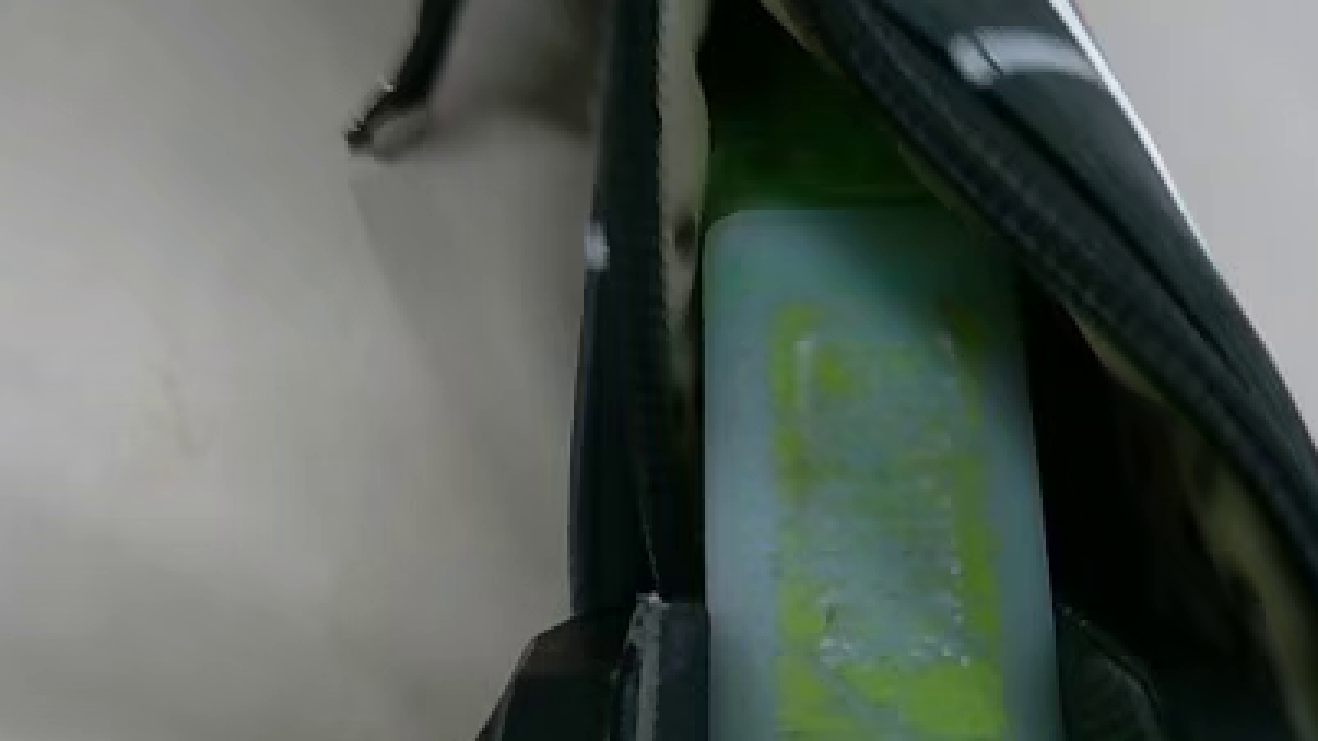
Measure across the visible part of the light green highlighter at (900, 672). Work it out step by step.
Actual span ≈ 2.2 cm
Edges: (711, 681), (1055, 665)
Apparent span = √((1055 − 711)² + (681 − 665)²) = 344 px
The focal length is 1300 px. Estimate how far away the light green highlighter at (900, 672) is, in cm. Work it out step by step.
Depth = focal length × actual span ÷ apparent span = 1300 × 2.2 ÷ 344 = 8.3 cm
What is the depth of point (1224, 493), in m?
0.081
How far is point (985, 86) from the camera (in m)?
0.083
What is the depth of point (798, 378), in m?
0.089
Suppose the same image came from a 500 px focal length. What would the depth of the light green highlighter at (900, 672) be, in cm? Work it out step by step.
Depth = focal length × actual span ÷ apparent span = 500 × 2.2 ÷ 344 = 3.2 cm
